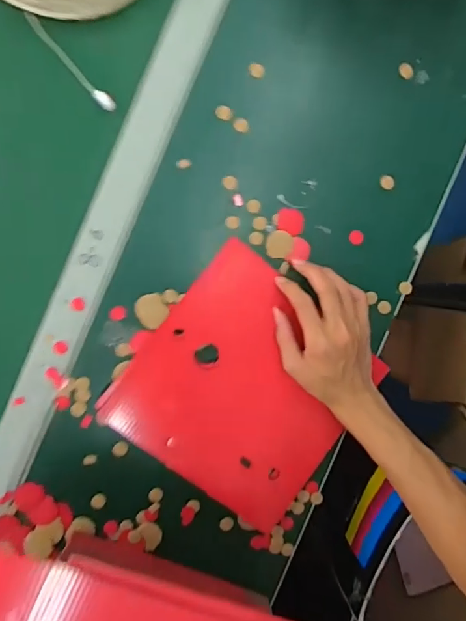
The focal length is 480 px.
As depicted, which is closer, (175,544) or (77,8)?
(77,8)

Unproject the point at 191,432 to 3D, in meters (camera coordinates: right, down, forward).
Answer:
(-0.043, 0.128, 0.500)

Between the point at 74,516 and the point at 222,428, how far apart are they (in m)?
0.18

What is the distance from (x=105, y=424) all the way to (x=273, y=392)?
0.585ft

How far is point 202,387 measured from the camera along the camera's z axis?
0.49 m

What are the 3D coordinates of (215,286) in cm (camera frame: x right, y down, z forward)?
(-1.8, -2.5, 49.3)

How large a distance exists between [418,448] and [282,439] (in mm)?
135

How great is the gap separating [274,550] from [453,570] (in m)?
0.18

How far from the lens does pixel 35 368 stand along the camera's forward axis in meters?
0.48

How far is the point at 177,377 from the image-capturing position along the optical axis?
49.1 cm

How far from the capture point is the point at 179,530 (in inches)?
20.00

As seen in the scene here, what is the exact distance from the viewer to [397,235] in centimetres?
51.5

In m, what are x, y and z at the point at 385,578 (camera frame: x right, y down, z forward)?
(0.204, 0.357, 0.638)

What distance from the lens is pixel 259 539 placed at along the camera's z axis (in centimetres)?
51.3

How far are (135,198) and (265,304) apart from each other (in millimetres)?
171

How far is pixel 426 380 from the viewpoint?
0.91 meters

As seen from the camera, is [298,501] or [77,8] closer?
[77,8]

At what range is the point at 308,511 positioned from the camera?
1.717 ft

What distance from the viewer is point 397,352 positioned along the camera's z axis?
106.8cm

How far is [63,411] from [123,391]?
65 millimetres
